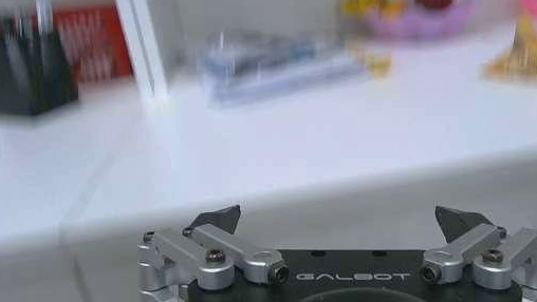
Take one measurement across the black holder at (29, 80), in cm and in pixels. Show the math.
Actual size ≈ 10.0 cm
Endpoints: (12, 31), (41, 113)
Size in pixels = √((41 - 12)² + (113 - 31)²) = 87 px
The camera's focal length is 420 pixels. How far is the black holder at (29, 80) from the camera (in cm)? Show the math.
Distance = focal length · actual size / size in pixels = 420 · 10.0 / 87 = 48.3 cm
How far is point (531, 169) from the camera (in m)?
0.330
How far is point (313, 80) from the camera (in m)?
0.511
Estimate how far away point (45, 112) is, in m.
0.500
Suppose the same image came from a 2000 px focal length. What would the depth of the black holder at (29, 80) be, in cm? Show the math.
Distance = focal length · actual size / size in pixels = 2000 · 10.0 / 87 = 229.9 cm
